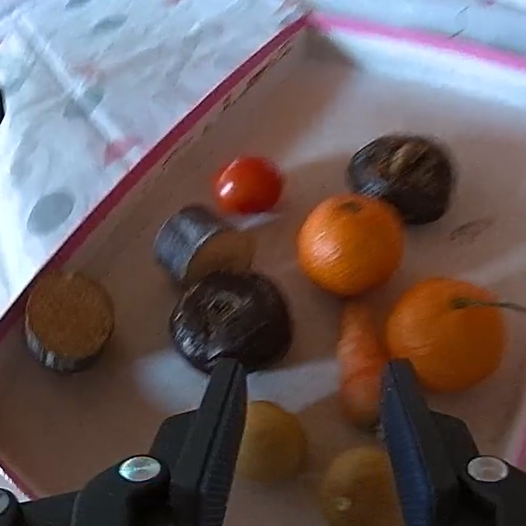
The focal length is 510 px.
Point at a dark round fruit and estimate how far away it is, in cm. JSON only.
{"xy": [403, 170], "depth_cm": 21.2}
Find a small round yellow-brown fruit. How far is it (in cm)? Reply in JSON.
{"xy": [274, 438], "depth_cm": 14.9}
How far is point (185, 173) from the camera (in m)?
0.251
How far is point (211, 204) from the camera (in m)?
0.240
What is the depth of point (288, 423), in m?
0.153
